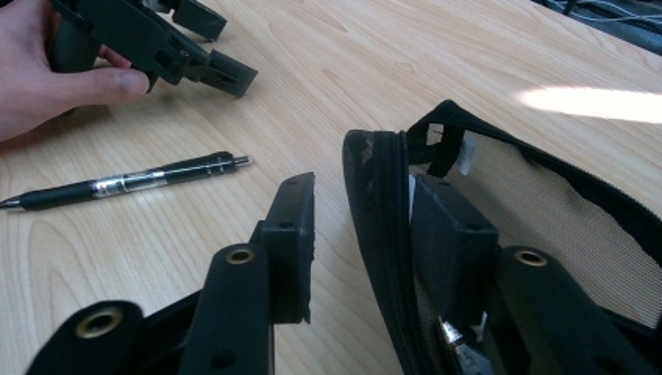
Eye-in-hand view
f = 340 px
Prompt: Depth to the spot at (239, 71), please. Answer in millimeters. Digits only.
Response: 243

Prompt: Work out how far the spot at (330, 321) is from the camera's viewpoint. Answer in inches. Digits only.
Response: 6.6

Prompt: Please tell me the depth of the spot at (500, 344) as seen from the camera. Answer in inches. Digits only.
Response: 2.6

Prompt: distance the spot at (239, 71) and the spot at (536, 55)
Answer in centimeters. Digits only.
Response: 25.9

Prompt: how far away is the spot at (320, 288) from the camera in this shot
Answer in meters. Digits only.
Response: 0.177

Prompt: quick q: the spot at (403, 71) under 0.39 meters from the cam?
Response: Yep

